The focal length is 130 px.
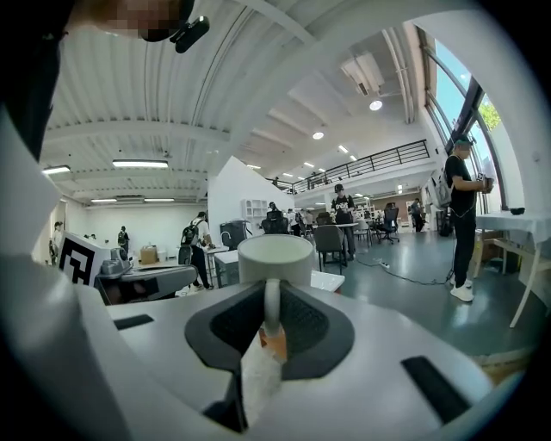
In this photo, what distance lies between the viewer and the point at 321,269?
2032 millimetres

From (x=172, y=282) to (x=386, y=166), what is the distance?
6325mm

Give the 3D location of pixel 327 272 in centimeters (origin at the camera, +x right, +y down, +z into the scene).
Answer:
(86.9, 90.1, 198.6)

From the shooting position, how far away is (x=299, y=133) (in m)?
6.15

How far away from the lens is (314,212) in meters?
7.50

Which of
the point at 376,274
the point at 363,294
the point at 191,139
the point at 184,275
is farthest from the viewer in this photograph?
the point at 191,139

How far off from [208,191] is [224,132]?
1758 millimetres

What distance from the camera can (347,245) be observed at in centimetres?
248.6

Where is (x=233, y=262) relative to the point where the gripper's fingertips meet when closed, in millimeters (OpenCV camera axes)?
(-529, 508, 1469)

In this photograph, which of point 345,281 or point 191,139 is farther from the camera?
point 191,139

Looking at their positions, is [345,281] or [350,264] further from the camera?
[350,264]

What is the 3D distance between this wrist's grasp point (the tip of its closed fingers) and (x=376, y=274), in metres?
2.25

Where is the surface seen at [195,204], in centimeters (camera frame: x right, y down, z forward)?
(-362.5, -63.6, 527.8)

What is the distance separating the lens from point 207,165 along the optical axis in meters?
3.04

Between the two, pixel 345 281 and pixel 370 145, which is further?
pixel 370 145

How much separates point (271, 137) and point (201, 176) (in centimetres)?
465.6

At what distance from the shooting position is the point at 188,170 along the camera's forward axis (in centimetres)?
305.0

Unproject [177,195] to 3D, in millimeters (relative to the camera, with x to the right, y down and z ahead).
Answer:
(-3756, -908, 4257)

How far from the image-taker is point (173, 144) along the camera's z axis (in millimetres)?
1884

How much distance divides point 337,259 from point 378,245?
1809mm

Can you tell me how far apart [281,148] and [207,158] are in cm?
580.1

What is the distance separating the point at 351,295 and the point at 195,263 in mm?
2504

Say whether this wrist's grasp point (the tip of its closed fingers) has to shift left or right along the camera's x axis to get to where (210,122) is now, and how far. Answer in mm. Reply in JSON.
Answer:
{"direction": "left", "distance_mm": 1015}

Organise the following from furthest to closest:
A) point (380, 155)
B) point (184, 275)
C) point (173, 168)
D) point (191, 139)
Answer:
point (380, 155) > point (173, 168) > point (191, 139) > point (184, 275)

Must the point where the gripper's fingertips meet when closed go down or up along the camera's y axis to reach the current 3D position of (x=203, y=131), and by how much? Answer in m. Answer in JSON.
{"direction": "up", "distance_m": 1.465}

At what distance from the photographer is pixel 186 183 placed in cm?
386.9

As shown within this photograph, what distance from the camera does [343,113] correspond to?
4474 mm
